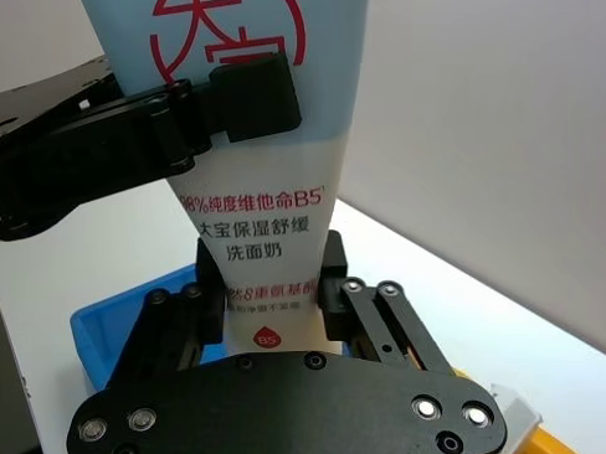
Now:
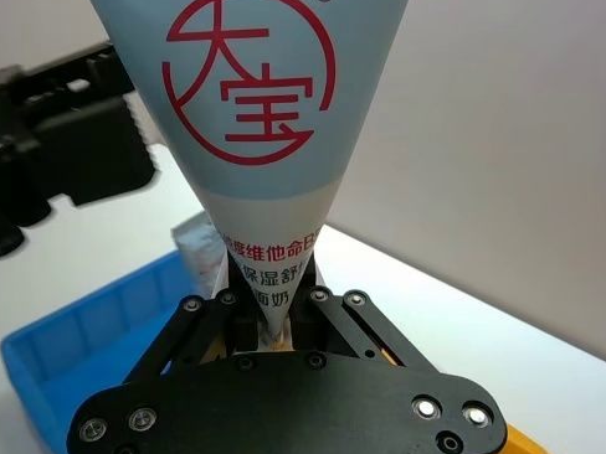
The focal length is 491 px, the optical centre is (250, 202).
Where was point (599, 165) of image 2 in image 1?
out of view
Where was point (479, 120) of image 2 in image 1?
[573, 136]
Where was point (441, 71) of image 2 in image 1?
[534, 81]
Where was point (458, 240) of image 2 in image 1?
[537, 260]
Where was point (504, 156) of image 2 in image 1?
[598, 176]
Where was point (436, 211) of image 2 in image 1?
[514, 228]
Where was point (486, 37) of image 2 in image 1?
[589, 47]
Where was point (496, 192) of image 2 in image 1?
[584, 214]
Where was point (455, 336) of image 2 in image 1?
[525, 361]
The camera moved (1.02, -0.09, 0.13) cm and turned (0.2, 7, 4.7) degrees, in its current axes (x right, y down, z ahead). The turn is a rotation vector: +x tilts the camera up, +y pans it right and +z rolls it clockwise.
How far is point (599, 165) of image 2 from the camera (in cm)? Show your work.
In image 1: out of view, so can't triangulate
Estimated depth: about 42.8 cm
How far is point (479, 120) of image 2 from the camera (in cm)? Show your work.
In image 1: (573, 136)
Lens distortion: small
With the camera's turn undone = (573, 136) rotated by (-0.2, -7, -4.7) degrees = (487, 120)
Shift in x = 487 - 479 = 8 px, too small to triangulate
Estimated depth: about 49.4 cm
